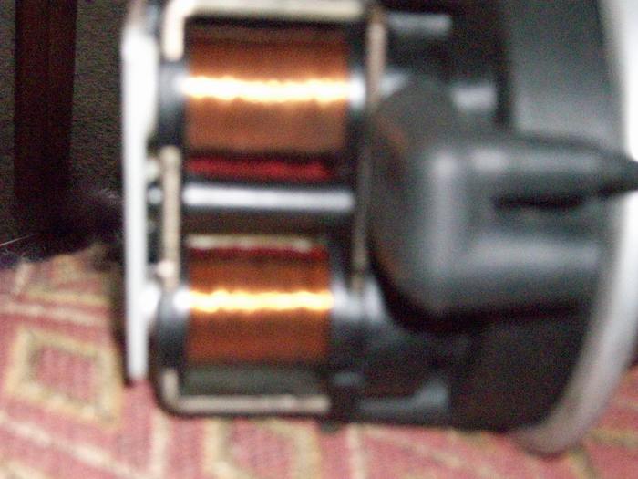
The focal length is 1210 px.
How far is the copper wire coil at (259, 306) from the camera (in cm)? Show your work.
Edge pixels: (188, 298), (333, 298)
Real size ~ 2.8 cm
Size in the image = 333 - 188 = 145 px
Distance from the camera = focal length * real size / size in the image = 1210 * 2.8 / 145 = 23.4 cm
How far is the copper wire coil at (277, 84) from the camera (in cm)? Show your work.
Edge pixels: (187, 92), (346, 92)
Real size ~ 2.8 cm
Size in the image = 346 - 187 = 159 px
Distance from the camera = focal length * real size / size in the image = 1210 * 2.8 / 159 = 21.3 cm
